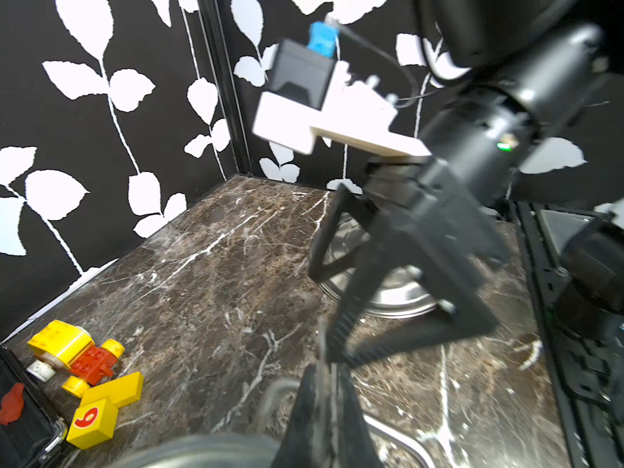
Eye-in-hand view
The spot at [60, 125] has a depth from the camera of 17.6 inches.
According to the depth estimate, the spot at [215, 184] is 30.5 inches from the camera.
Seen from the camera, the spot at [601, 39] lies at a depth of 4.3 inches.
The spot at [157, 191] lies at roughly 24.3 inches from the camera.
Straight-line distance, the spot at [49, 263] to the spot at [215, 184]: 15.3 inches.
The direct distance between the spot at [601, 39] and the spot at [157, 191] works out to 27.6 inches.
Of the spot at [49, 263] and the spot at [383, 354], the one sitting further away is the spot at [49, 263].
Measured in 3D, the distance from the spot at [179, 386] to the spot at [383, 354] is 12.6 inches.
